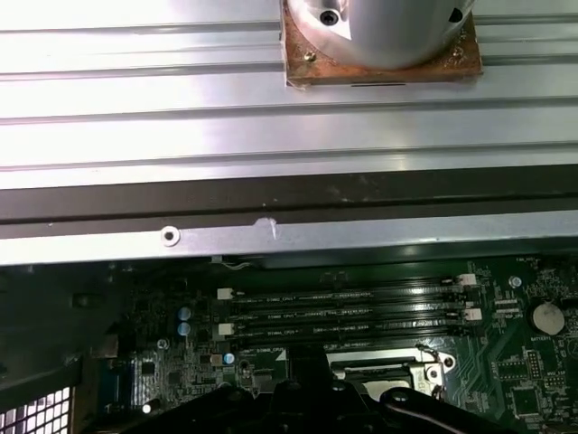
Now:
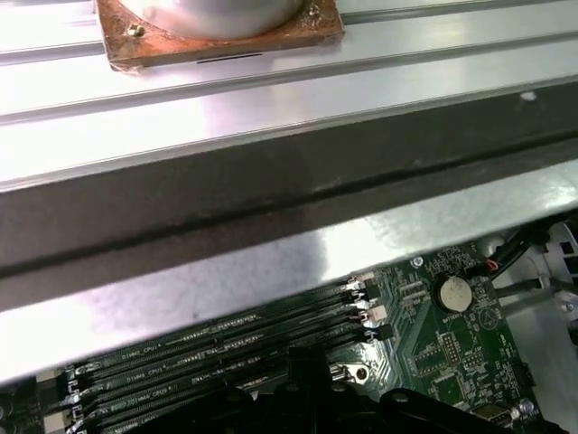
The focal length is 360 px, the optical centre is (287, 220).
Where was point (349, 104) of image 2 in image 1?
[475, 136]
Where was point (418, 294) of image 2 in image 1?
[511, 310]
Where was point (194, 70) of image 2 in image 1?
[348, 91]
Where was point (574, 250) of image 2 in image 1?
out of view
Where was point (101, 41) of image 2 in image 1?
[283, 61]
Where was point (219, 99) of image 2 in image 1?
[363, 117]
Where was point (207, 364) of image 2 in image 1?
[327, 321]
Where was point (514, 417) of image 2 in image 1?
out of view
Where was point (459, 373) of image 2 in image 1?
[538, 388]
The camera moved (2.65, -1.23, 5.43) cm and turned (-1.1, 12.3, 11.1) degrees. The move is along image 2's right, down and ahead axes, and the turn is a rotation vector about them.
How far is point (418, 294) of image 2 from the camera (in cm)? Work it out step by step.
Match in image 1: (511, 310)
Lens distortion: small
With the camera's turn undone = (511, 310) rotated by (1.1, -12.3, -11.1) degrees = (426, 261)
Shift in y = 261 − 294 = -33 px
Pixels from centre = 261 − 220 = 41 px
Depth = (focal length × move down − pixels from centre × move ahead) ÷ shift = (360 × (-1.23) − 41 × 5.43) ÷ (-33) = (-442.8 − 222.63) ÷ (-33) = -665.43 ÷ (-33) = 20.2 cm
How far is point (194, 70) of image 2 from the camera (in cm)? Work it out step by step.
Match in image 1: (348, 91)
Lens distortion: small
With the camera's turn undone = (348, 91) rotated by (1.1, -12.3, -11.1) degrees = (244, 82)
Shift in x = 244 − 194 = 50 px
Pixels from centre = 244 − 287 = -43 px
Depth = (focal length × move right − pixels from centre × move ahead) ÷ shift = (360 × 2.65 − (-43) × 5.43) ÷ 50 = (954 − (-233.49)) ÷ 50 = 1187.49 ÷ 50 = 23.7 cm
